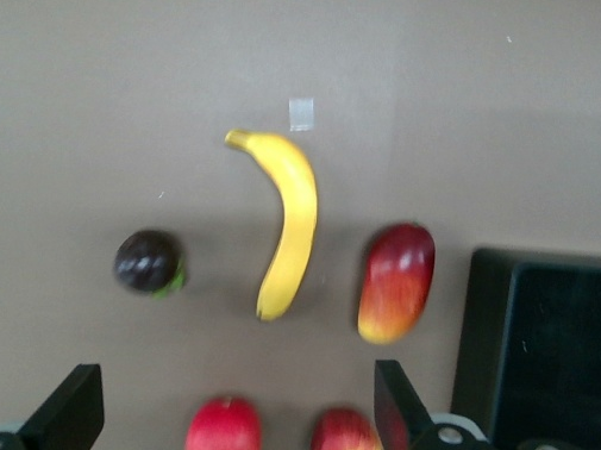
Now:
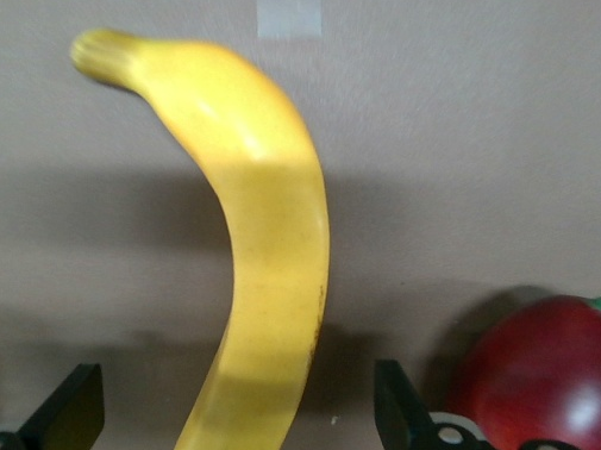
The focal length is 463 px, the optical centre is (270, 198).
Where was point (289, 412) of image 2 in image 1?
[304, 263]
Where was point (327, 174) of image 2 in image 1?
[317, 179]
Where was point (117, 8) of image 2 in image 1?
[239, 120]
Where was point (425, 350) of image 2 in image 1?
[359, 249]
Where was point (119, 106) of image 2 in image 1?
[239, 155]
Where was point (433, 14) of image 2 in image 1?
[356, 118]
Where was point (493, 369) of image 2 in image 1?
[377, 248]
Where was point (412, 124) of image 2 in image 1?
[349, 159]
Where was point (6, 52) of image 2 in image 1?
[198, 137]
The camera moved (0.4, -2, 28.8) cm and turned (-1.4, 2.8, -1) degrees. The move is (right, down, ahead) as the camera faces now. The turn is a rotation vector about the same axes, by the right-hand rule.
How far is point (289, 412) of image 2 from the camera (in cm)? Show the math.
Match in image 1: (304, 263)
Lens distortion: small
Without the rotation = (304, 263) rotated by (1.4, -2.8, 1) degrees = (280, 252)
Disparity in y = 252 − 412 = -160 px
Pixels from centre = 252 − 198 = 54 px
Depth = (focal length × move down − pixels from centre × move ahead) ÷ disparity = (463 × (-2) − 54 × 28.8) ÷ (-160) = (-926 − 1555.2) ÷ (-160) = -2481.2 ÷ (-160) = 15.5 cm
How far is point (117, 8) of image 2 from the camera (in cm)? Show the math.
Match in image 1: (239, 120)
Lens distortion: small
Without the rotation = (239, 120) rotated by (1.4, -2.8, 1) degrees = (217, 107)
Disparity in x = 217 − 117 = 100 px
Pixels from centre = 217 − 270 = -53 px
Depth = (focal length × move right − pixels from centre × move ahead) ÷ disparity = (463 × 0.4 − (-53) × 28.8) ÷ 100 = (185.2 − (-1526.4)) ÷ 100 = 1711.6 ÷ 100 = 17.1 cm
